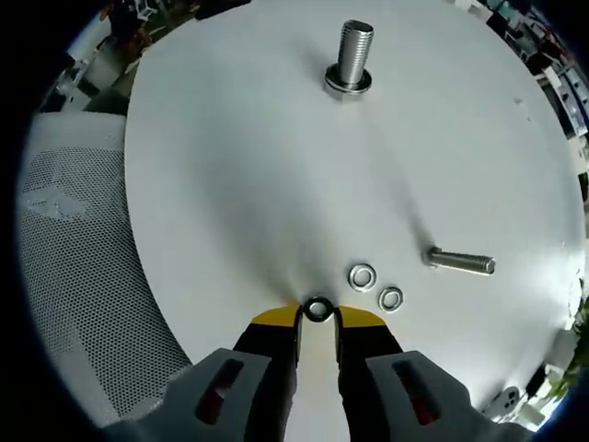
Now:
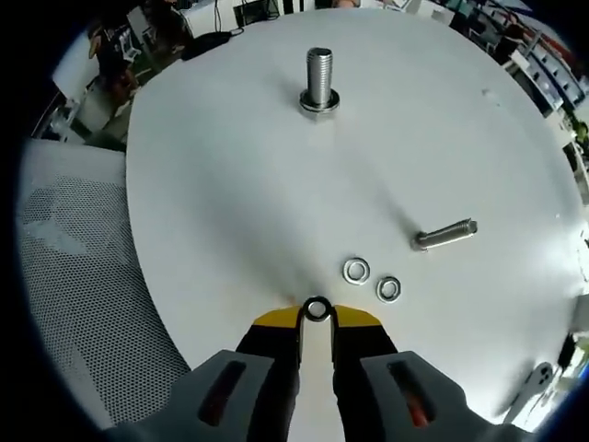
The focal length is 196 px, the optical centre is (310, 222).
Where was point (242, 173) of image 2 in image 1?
[252, 153]
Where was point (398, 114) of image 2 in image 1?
[433, 110]
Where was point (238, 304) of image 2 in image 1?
[237, 295]
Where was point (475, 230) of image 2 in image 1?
[492, 271]
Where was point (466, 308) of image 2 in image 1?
[459, 327]
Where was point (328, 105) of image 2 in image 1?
[357, 87]
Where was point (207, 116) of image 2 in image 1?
[219, 82]
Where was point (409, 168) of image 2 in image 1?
[435, 173]
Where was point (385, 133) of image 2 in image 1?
[416, 128]
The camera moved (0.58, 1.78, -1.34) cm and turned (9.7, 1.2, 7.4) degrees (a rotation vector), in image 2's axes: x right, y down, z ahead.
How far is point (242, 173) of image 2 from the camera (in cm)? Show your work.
Same point in image 1: (252, 153)
Lens distortion: small
Without the rotation = (252, 153) rotated by (-9.7, -1.2, -7.4) degrees = (244, 196)
Parallax in y = 196 - 173 = 23 px
Pixels from centre = 196 - 222 = -26 px
Depth = (focal length · move down - pixels from centre · move ahead) / parallax = (196 · 1.78 - (-26) · (-1.34)) / 23 = (348.88 - 34.84) / 23 = 314.04 / 23 = 13.7 cm
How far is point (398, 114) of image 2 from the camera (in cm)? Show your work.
Same point in image 1: (433, 110)
Lens distortion: too large to triangulate
Depth ≈ 15.9 cm
